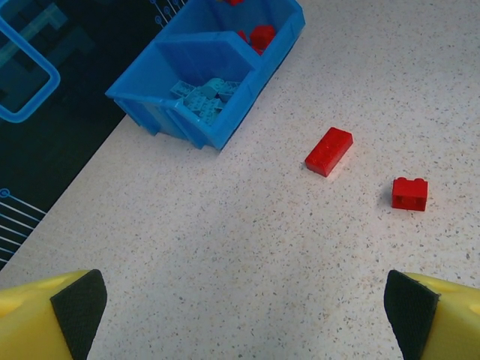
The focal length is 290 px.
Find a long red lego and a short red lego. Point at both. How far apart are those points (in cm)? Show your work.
Long red lego: at (329, 150), depth: about 37.6 cm
Short red lego: at (410, 192), depth: about 29.6 cm
Offset in the image plane: about 7.8 cm
Depth offset = 37.6 - 29.6 = 8.0 cm
Straight-line distance = sqrt(offset in the image plane^2 + depth offset^2) = sqrt(7.8^2 + 8.0^2) = 11.2 cm
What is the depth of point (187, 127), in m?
0.46
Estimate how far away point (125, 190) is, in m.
0.53
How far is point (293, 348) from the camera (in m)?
0.29
